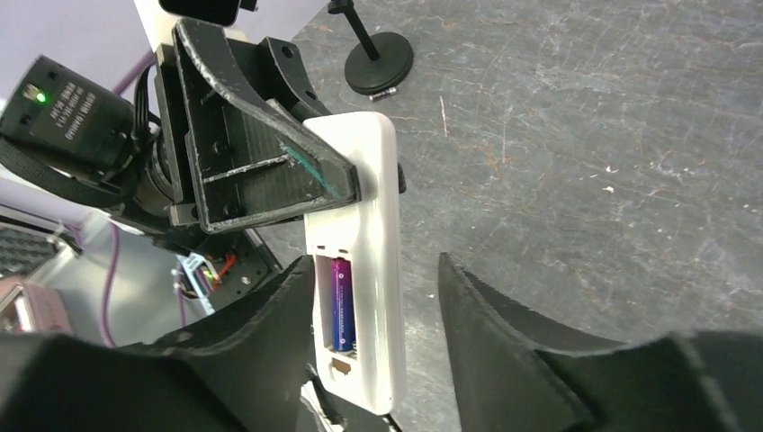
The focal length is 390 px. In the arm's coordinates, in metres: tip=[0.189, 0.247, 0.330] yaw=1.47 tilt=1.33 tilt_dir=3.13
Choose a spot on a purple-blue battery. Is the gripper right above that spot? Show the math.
Purple-blue battery: pixel (343, 310)
Spot straight below the gripper: (382, 267)
Gap right in the picture ≈ -0.023 m
Gap up in the picture ≈ -0.013 m
Picture right, in the arm's axes = (cos(yaw), sin(yaw)) = (cos(1.47), sin(1.47)) = (0.101, 0.995)
Picture up, in the arm's axes = (-sin(yaw), cos(yaw)) = (-0.995, 0.101)
Move = gap right * picture right + gap up * picture up = -0.023 * (0.101, 0.995) + (-0.013) * (-0.995, 0.101) = (0.011, -0.024) m
New position = tip + move = (0.189, 0.247) + (0.011, -0.024) = (0.200, 0.223) m
Length of the move = sqrt(0.011^2 + (-0.024)^2) = 0.026 m
Lined up (within 0.02 m)? 0.026 >= 0.02, so no
